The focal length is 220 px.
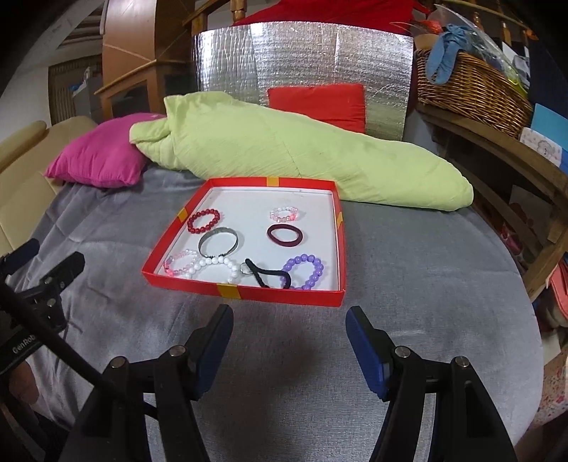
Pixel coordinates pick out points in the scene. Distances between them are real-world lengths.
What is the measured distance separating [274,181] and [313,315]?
0.292 meters

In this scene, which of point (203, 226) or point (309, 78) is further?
point (309, 78)

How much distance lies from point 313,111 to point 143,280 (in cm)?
85.3

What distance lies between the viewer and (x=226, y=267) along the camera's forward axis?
0.288 metres

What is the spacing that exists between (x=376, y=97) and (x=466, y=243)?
76.1 cm

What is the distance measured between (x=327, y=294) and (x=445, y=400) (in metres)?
0.179

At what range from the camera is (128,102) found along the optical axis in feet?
2.104

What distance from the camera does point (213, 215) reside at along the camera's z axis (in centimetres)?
37.8

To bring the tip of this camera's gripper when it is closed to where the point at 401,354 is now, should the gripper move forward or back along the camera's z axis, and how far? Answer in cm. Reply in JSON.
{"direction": "back", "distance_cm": 5.8}

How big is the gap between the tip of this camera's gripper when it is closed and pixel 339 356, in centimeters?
11.1

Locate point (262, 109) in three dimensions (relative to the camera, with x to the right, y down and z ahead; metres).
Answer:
(-0.060, -0.331, 0.434)

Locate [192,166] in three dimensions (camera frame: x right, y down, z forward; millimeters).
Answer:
(-210, -186, 425)

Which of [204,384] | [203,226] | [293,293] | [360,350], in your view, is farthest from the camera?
[203,226]

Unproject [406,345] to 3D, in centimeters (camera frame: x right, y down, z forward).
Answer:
(13.3, 10.6, 20.1)

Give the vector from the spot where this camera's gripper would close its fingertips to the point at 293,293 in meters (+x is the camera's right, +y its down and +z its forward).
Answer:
(0.005, 0.010, 0.101)

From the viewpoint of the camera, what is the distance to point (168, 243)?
0.314 metres

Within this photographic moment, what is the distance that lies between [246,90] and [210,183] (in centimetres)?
69.6

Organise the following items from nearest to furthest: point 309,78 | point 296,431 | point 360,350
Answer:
1. point 360,350
2. point 296,431
3. point 309,78

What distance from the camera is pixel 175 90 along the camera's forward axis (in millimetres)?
726

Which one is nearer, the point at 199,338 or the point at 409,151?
the point at 199,338

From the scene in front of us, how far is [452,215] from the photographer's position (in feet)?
1.315

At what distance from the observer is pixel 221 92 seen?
50.5 cm

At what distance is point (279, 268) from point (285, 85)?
2.950 ft

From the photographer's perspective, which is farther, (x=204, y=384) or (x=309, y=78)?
(x=309, y=78)

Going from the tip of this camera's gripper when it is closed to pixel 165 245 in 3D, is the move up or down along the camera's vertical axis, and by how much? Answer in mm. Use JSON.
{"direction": "up", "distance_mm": 44}

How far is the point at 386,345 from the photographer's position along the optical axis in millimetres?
79

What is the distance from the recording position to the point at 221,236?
334mm
